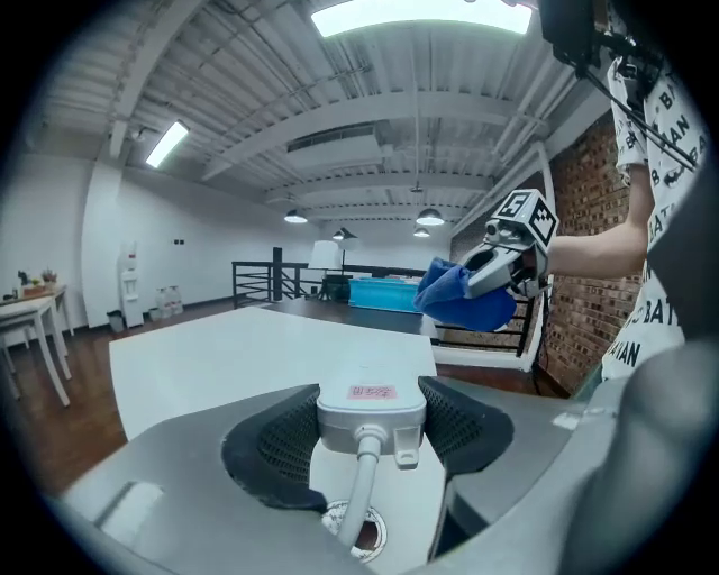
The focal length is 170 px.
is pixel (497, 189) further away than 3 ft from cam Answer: Yes.
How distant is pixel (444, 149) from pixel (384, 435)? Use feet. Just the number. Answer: 10.3
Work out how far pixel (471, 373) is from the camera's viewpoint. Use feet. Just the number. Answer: 4.7
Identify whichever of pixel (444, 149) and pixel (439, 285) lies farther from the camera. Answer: pixel (444, 149)
